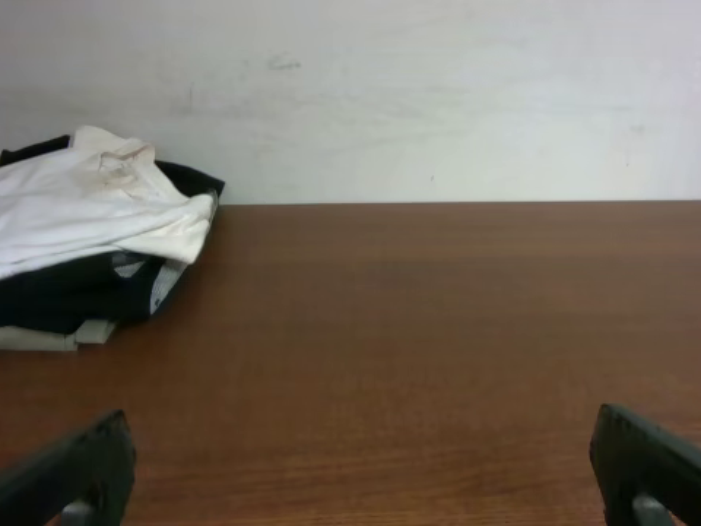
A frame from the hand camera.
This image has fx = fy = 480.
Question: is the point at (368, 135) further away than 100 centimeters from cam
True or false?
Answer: False

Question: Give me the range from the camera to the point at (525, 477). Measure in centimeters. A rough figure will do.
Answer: Its depth is about 28 centimeters.

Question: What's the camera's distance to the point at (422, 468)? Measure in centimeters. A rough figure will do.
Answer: About 28 centimeters from the camera.

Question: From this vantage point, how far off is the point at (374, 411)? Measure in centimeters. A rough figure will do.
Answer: The camera is 32 centimeters from the point at (374, 411).

